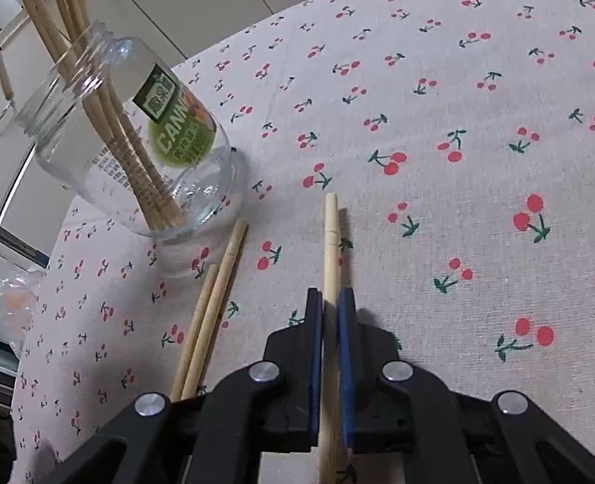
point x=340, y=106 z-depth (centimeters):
18.7
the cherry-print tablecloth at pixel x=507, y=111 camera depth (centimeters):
12.9
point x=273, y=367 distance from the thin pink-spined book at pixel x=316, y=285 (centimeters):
no thin pink-spined book in view
